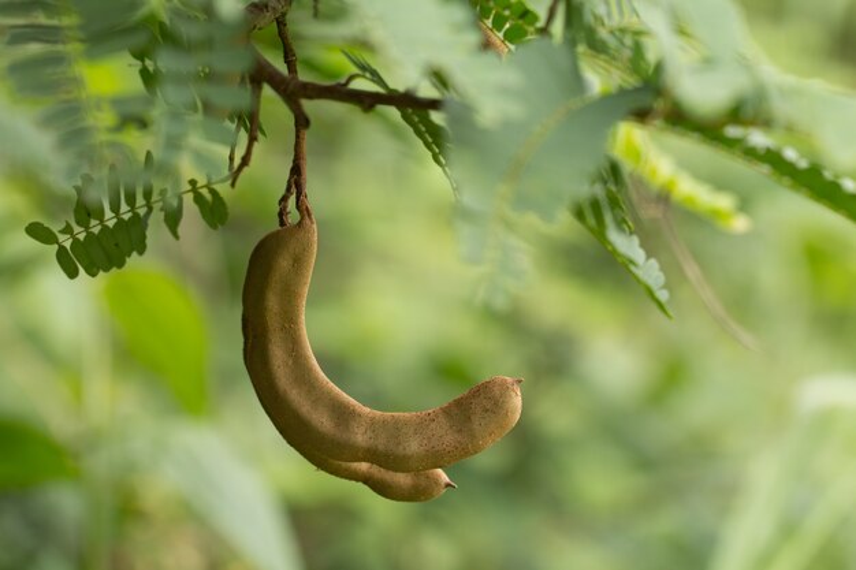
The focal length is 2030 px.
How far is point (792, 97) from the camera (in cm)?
62.9
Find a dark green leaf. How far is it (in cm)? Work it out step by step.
Location: (621, 234)
Edges: (595, 185), (666, 315)
Apparent size = √((666 - 595)² + (315 - 185)²) = 148 px
Real size ≈ 4.9 cm
Depth = focal length · real size / apparent size = 2030 · 4.9 / 148 = 67.2 cm
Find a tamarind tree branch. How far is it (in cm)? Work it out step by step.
Location: (337, 90)
Edges: (253, 74), (439, 108)
Apparent size = √((439 - 253)² + (108 - 74)²) = 189 px
Real size ≈ 6.2 cm
Depth = focal length · real size / apparent size = 2030 · 6.2 / 189 = 66.6 cm
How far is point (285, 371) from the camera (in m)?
0.640
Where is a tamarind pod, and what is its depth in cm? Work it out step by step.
Location: (324, 399)
Edges: (245, 298), (458, 459)
Apparent size = √((458 - 245)² + (459 - 298)²) = 267 px
Real size ≈ 8.5 cm
Depth = focal length · real size / apparent size = 2030 · 8.5 / 267 = 64.6 cm
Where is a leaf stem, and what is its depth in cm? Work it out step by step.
Location: (142, 207)
Edges: (56, 243), (230, 175)
Apparent size = √((230 - 56)² + (243 - 175)²) = 187 px
Real size ≈ 6.0 cm
Depth = focal length · real size / apparent size = 2030 · 6.0 / 187 = 65.1 cm
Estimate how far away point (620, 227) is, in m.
0.667
